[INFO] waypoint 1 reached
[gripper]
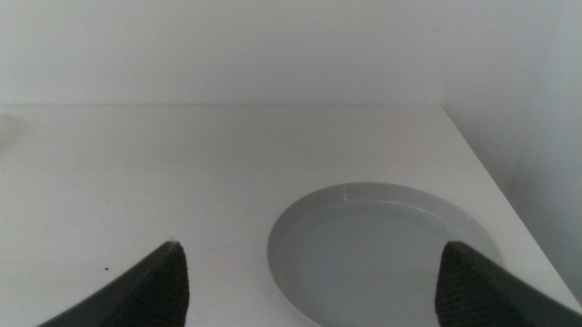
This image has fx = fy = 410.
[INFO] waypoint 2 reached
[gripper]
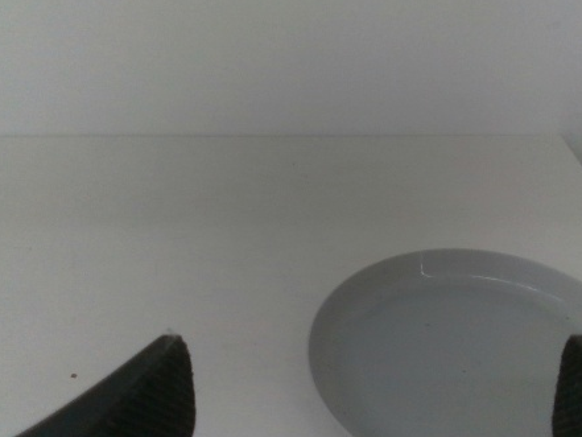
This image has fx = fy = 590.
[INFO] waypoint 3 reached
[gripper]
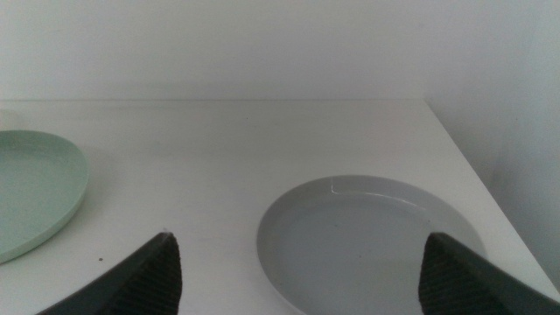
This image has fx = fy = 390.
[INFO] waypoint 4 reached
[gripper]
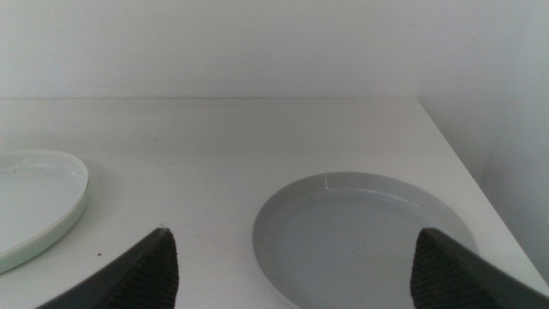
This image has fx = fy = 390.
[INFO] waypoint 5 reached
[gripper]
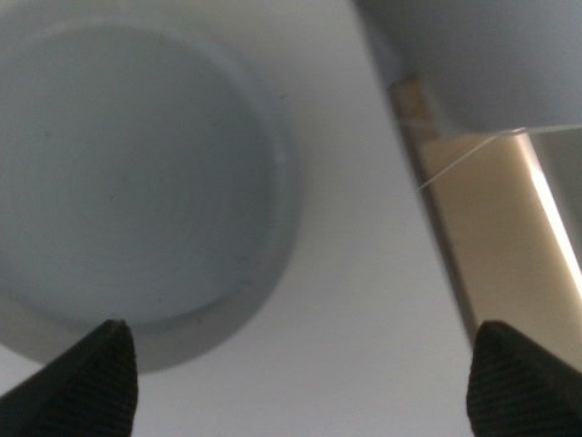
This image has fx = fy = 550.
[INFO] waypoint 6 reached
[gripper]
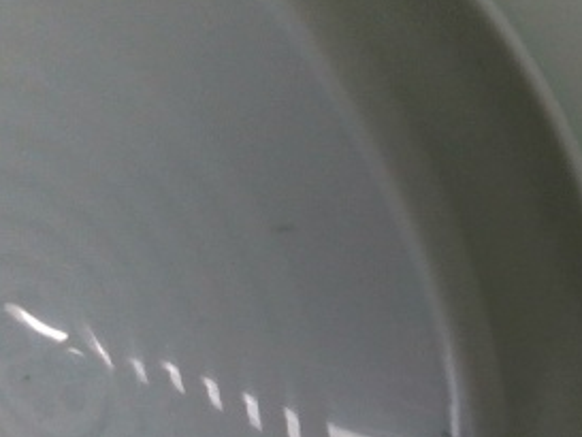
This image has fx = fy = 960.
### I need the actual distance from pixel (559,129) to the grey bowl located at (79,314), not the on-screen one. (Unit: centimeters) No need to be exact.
A straight line from pixel (559,129) to the grey bowl located at (79,314) would be 8 centimetres long.

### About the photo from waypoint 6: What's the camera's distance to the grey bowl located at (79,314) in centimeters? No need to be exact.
The grey bowl located at (79,314) appears at a camera distance of 17 centimetres.

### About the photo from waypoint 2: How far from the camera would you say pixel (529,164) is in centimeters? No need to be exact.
The distance between the lens and pixel (529,164) is 56 centimetres.

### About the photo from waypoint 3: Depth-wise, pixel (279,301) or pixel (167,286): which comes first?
Between pixel (279,301) and pixel (167,286), the one more in the foreground is pixel (167,286).

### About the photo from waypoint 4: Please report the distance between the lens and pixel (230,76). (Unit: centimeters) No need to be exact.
The depth of pixel (230,76) is 61 centimetres.

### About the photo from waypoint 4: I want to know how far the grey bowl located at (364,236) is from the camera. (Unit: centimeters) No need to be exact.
Measured from the camera, the grey bowl located at (364,236) is 35 centimetres away.

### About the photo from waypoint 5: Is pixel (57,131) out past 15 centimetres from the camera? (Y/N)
Y

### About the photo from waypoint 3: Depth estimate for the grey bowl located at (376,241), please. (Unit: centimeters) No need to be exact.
The distance from the camera to the grey bowl located at (376,241) comes out to 35 centimetres.

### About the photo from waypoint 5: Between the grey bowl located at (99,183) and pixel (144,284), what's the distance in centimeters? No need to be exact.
Between the grey bowl located at (99,183) and pixel (144,284), the distance is 6 centimetres.

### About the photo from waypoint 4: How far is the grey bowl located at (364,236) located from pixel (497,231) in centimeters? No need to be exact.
Straight-line distance, the grey bowl located at (364,236) to pixel (497,231): 12 centimetres.

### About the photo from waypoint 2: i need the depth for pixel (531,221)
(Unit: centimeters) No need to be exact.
Seen from the camera, pixel (531,221) lies at a depth of 47 centimetres.

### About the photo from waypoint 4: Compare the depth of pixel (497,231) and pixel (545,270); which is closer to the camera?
Of pixel (497,231) and pixel (545,270), the camera is closer to pixel (497,231).

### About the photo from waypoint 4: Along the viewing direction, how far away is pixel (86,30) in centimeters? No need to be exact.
In camera coordinates, pixel (86,30) has a depth of 58 centimetres.

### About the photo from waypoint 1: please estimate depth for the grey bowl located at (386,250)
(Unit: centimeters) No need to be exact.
The grey bowl located at (386,250) is at a depth of 35 centimetres.

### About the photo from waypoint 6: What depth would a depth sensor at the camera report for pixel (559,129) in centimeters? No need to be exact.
From the lens, pixel (559,129) is about 14 centimetres away.

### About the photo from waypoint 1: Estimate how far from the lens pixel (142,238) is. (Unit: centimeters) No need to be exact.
The depth of pixel (142,238) is 37 centimetres.

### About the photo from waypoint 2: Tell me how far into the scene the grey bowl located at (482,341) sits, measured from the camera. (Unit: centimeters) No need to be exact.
Along the camera's viewing axis, the grey bowl located at (482,341) is 35 centimetres out.

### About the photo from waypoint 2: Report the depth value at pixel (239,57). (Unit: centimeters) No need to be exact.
Measured from the camera, pixel (239,57) is 59 centimetres away.

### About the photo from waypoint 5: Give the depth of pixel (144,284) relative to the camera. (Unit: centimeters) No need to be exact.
From where the picture was taken, pixel (144,284) is about 27 centimetres away.

